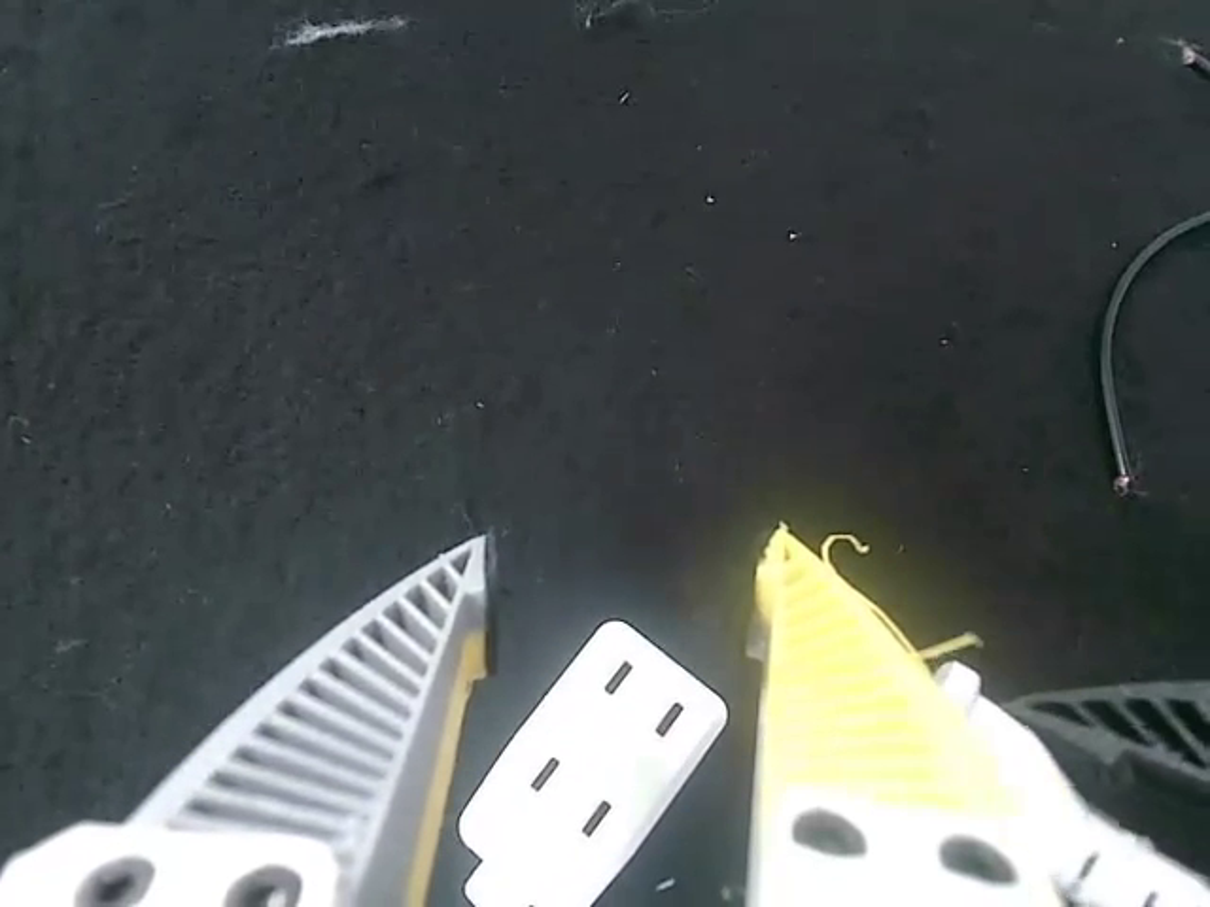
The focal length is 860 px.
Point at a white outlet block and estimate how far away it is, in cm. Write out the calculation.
Position in the image: (590, 773)
Endpoints: (515, 737), (645, 837)
Size in pixels = √((645 − 515)² + (837 − 737)²) = 164 px
Actual size ≈ 2.9 cm
Distance = focal length × actual size / size in pixels = 860 × 2.9 / 164 = 15.2 cm
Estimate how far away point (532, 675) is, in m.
0.180
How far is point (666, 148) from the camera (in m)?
0.238
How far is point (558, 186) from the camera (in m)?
0.232
